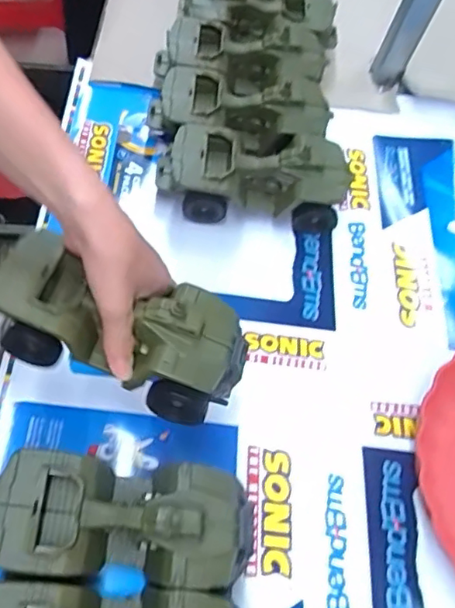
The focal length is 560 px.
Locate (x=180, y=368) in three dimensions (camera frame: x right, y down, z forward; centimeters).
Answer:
(-3.3, 4.3, 37.8)

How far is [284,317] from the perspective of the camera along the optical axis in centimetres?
55.1

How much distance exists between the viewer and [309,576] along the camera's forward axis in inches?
18.24

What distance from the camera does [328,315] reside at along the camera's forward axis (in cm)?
55.9

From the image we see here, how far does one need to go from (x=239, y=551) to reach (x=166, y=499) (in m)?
0.062

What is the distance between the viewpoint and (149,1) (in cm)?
80.4

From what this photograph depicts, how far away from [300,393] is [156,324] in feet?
0.631

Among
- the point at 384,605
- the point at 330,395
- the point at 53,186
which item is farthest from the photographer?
the point at 330,395

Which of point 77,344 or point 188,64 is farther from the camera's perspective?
point 188,64

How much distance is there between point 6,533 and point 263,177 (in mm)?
379

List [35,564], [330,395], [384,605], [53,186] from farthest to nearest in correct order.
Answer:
1. [330,395]
2. [384,605]
3. [35,564]
4. [53,186]

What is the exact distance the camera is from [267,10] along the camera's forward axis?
0.650 m

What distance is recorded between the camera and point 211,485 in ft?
1.370

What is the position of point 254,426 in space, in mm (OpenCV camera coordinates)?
(22, 106, 506)

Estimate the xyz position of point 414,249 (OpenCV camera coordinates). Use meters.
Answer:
(0.188, -0.058, 0.590)

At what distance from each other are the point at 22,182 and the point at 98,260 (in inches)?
2.79

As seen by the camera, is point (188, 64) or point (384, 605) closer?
point (384, 605)

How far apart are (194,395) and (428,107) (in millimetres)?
485

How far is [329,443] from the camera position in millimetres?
508

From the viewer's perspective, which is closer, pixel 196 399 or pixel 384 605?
pixel 196 399

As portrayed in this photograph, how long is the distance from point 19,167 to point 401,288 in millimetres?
392

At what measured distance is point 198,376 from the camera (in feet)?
1.242

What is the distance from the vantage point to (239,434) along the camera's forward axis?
50.3 cm
